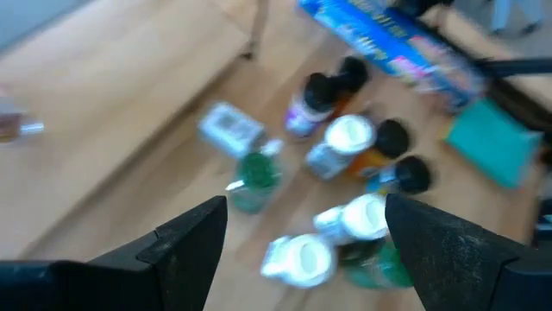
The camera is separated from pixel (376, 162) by 13.5 in.
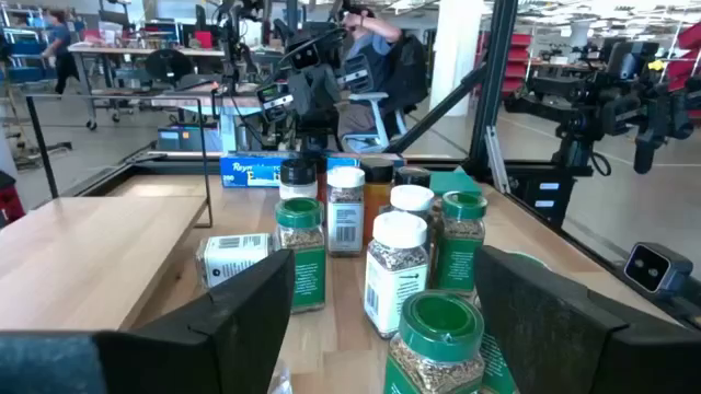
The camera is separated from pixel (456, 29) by 174.5 in.
